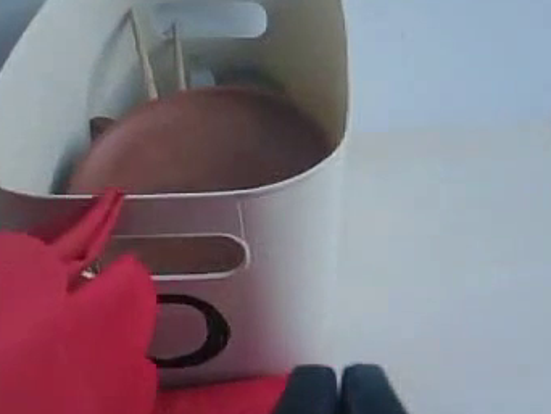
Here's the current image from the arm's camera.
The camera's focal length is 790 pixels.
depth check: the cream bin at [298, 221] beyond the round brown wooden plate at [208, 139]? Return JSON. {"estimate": false}
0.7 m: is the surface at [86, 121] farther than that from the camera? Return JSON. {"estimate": false}
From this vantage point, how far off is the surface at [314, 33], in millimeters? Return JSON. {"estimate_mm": 511}
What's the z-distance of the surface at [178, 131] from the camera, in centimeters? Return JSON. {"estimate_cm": 47.7}
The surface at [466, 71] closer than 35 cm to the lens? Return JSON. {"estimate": false}
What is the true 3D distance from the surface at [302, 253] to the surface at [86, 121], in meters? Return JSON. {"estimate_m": 0.223}
